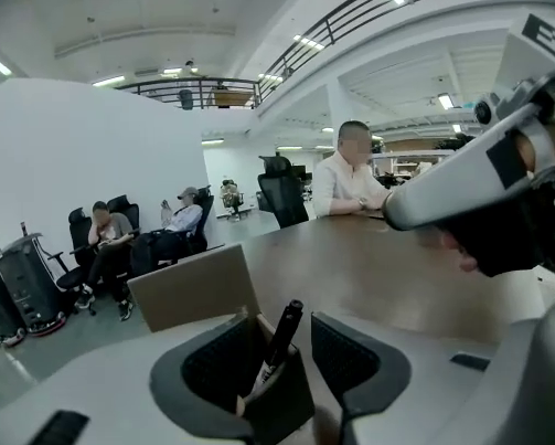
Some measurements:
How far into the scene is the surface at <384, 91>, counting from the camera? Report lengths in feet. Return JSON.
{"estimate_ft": 8.2}
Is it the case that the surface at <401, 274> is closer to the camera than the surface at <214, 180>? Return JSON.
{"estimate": true}
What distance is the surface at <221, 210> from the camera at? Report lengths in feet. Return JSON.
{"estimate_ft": 15.5}
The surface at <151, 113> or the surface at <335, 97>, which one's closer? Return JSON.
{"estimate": "surface at <151, 113>"}
